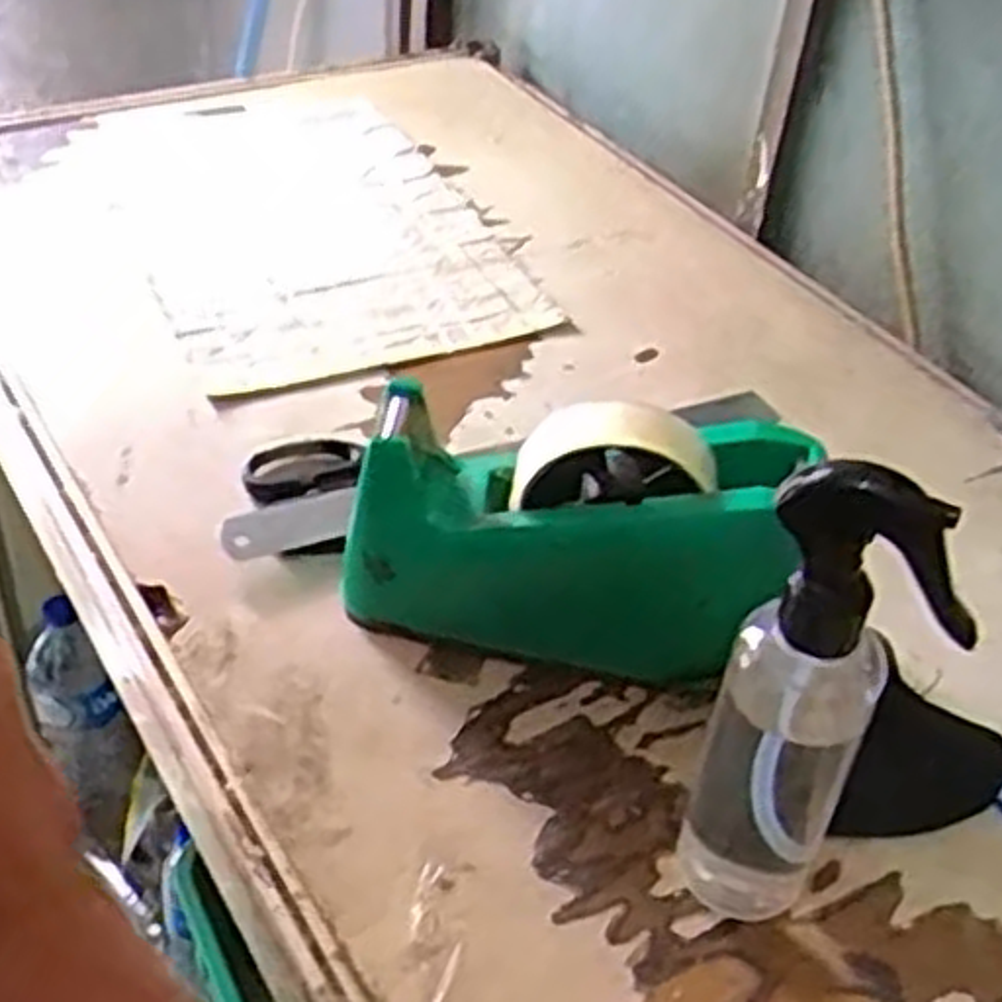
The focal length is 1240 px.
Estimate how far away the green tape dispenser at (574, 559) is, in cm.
53.2
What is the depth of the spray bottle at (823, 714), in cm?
41.6
